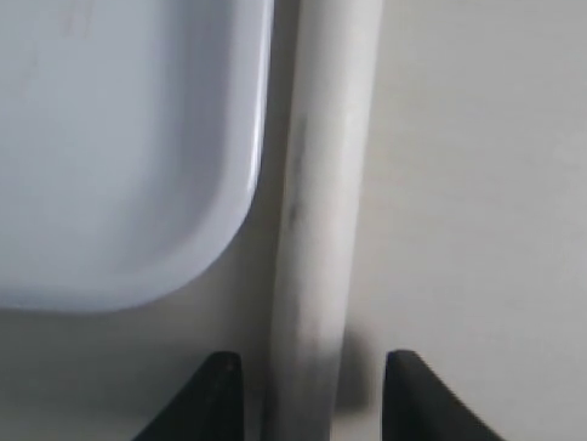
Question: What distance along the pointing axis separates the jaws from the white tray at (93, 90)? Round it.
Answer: ~0.01 metres

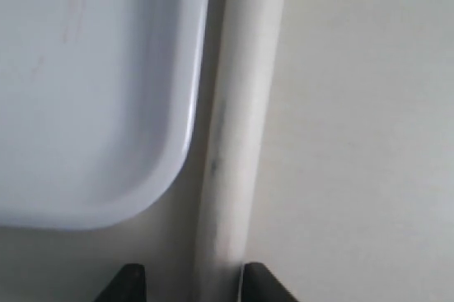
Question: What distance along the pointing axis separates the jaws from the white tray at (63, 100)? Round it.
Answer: ~0.01 metres

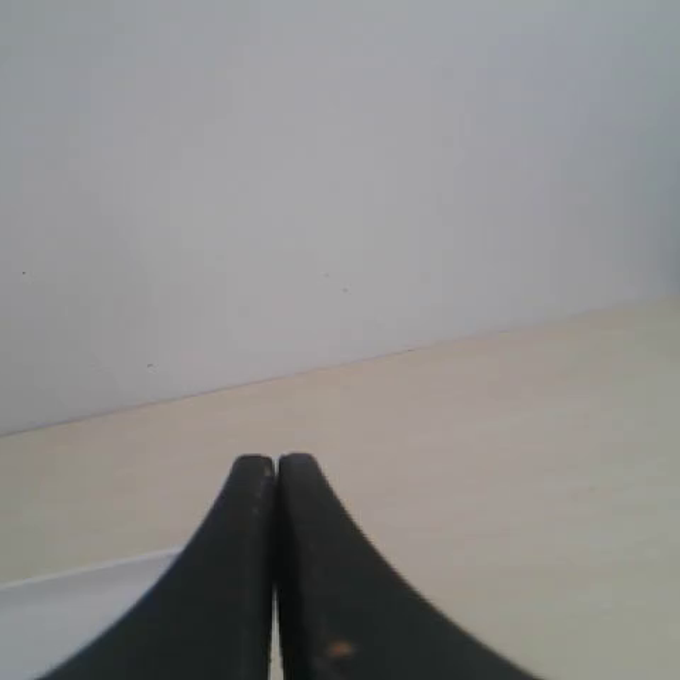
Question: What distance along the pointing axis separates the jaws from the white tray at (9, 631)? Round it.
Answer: ~0.24 metres

